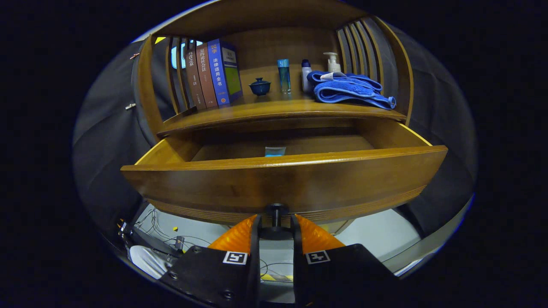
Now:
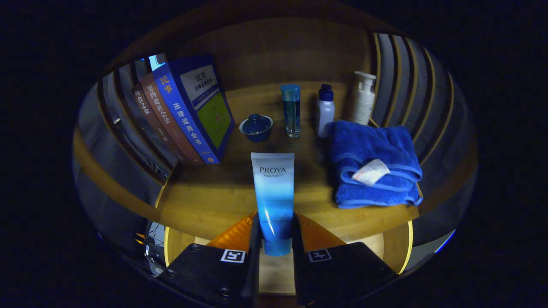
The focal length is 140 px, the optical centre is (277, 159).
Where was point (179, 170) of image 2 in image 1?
[194, 110]
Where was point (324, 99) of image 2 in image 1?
[304, 66]
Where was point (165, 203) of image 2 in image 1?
[173, 124]
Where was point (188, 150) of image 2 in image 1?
[209, 93]
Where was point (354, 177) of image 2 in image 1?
[321, 77]
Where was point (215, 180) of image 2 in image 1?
[225, 107]
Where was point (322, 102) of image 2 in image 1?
[303, 68]
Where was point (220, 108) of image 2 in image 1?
[235, 77]
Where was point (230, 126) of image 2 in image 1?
[239, 92]
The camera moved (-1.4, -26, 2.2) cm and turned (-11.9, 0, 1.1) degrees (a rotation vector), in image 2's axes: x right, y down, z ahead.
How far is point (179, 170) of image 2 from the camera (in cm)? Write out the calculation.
Match in image 1: (194, 110)
Lens distortion: too large to triangulate
Depth: about 28.6 cm
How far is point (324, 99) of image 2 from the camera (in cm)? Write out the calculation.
Match in image 1: (304, 66)
Lens distortion: too large to triangulate
Depth: about 23.5 cm
